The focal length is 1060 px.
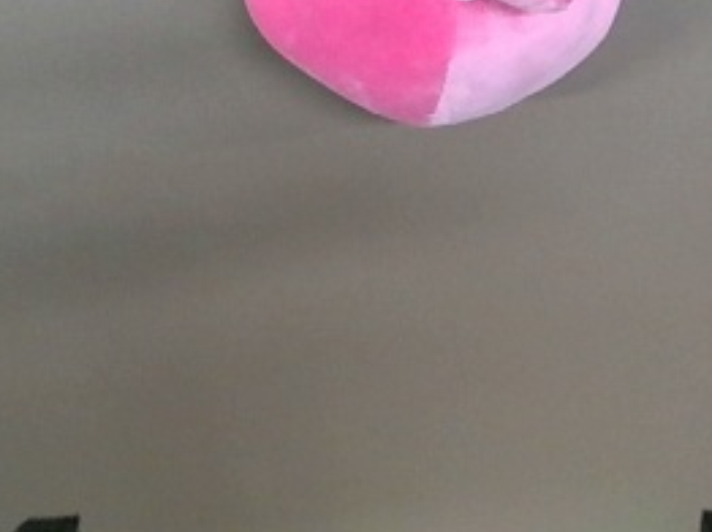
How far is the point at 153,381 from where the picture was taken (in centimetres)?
70.4

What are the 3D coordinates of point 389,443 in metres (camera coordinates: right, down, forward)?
(0.024, 0.115, 0.705)

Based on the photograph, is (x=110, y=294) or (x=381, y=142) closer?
(x=381, y=142)

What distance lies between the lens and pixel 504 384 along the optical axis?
680 millimetres

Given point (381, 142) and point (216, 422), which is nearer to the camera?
point (381, 142)

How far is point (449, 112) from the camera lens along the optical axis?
49.7cm

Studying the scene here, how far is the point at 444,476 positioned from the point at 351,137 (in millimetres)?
239

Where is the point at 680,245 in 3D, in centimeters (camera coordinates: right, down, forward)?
(19.9, -1.2, 63.1)

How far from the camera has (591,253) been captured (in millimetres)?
639

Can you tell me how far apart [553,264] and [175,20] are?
0.27 metres

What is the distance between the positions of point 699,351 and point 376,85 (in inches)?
11.91

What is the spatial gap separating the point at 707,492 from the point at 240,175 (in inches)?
14.58

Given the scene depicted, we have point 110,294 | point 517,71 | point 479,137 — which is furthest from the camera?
point 110,294

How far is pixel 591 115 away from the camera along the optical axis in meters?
0.60

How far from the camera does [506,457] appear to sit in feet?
2.30

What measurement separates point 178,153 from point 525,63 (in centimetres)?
24.9

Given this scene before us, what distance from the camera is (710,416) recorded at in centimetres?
67.5

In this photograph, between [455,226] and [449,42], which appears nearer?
[449,42]

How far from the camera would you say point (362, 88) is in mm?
496

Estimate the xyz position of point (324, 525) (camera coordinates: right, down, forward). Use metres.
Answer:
(-0.019, 0.172, 0.734)

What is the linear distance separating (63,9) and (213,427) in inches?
11.10

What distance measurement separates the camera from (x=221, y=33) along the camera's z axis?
609 millimetres

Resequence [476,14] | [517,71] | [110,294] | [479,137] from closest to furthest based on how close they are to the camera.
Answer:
[476,14], [517,71], [479,137], [110,294]
